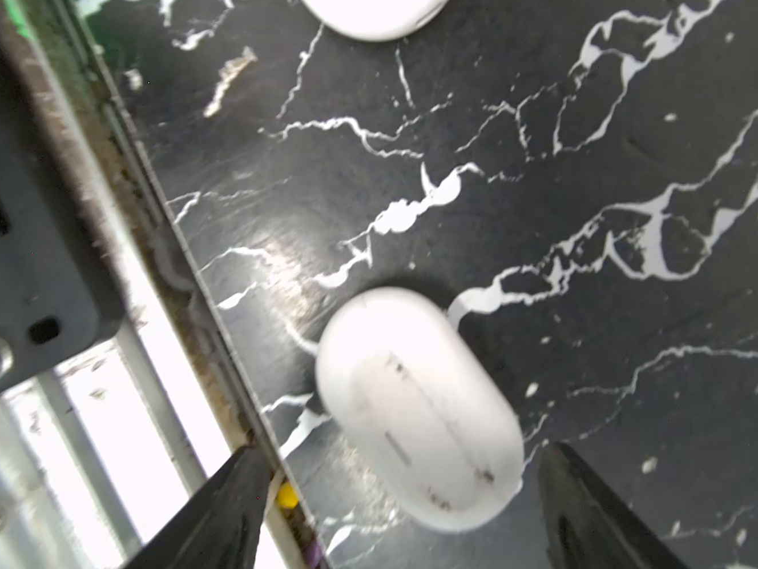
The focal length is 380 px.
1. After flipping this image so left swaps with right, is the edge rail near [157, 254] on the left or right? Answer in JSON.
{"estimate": "right"}
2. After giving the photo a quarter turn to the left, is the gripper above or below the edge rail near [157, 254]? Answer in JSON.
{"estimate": "above"}
